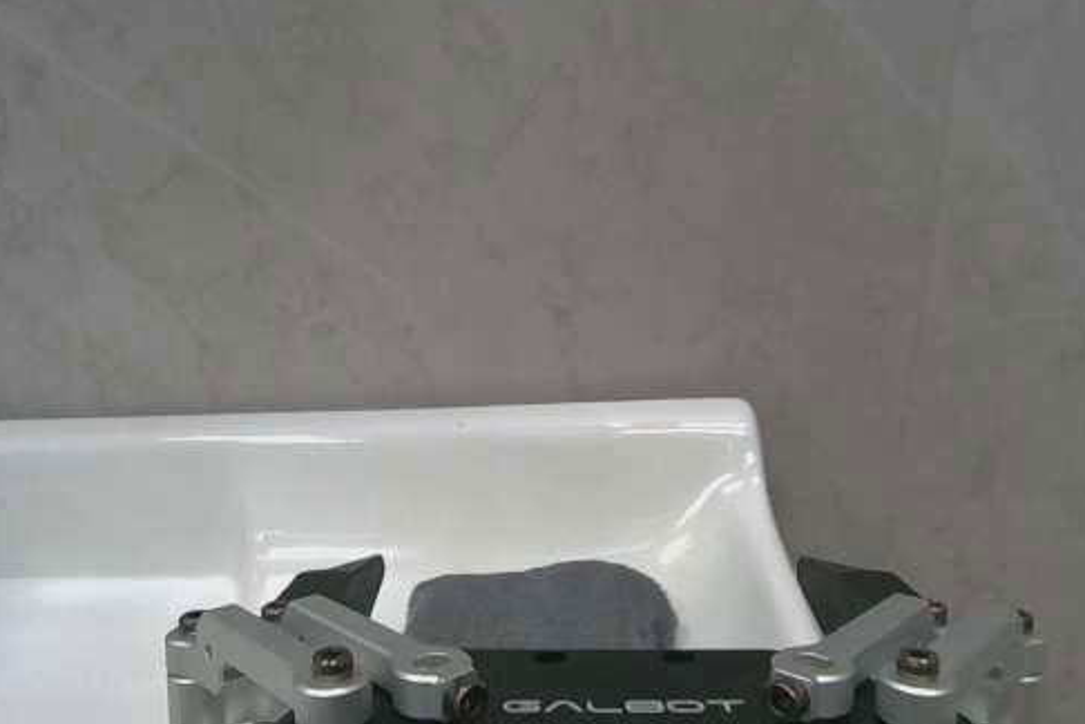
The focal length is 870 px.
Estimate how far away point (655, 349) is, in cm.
37.9
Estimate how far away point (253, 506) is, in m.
0.365
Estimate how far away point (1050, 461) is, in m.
0.409
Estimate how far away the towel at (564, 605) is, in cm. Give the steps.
True size: about 9.3 cm
Opposite edges: (409, 608), (670, 603)
Apparent size = sqrt((670 - 409)^2 + (608 - 603)^2) = 261 px
Distance from the camera = focal length * true size / apparent size = 870 * 9.3 / 261 = 31.0 cm
